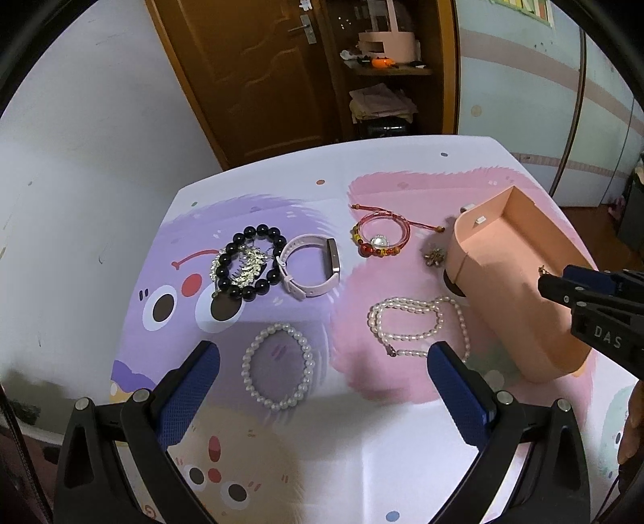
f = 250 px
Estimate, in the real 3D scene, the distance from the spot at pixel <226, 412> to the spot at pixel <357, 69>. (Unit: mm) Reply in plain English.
roughly 1040 mm

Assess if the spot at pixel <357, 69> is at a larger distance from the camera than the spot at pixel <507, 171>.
Yes

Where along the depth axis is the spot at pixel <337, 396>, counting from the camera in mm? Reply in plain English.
Looks like 183 mm.

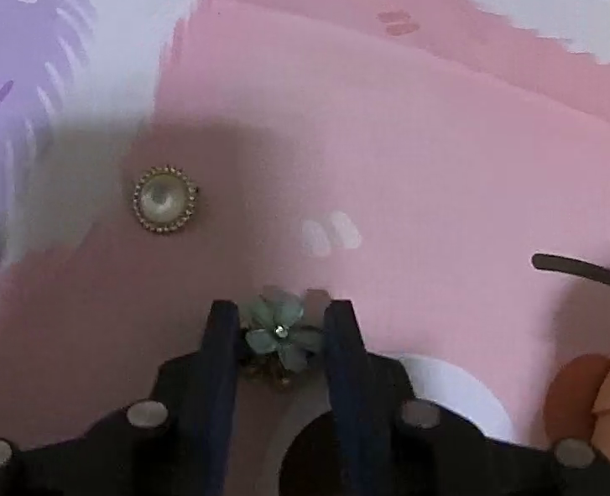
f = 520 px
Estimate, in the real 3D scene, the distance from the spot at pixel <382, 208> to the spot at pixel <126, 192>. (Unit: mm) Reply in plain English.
roughly 75 mm

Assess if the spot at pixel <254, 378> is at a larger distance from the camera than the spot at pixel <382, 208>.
No

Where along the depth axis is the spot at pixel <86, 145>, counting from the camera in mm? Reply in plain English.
Looks like 148 mm.

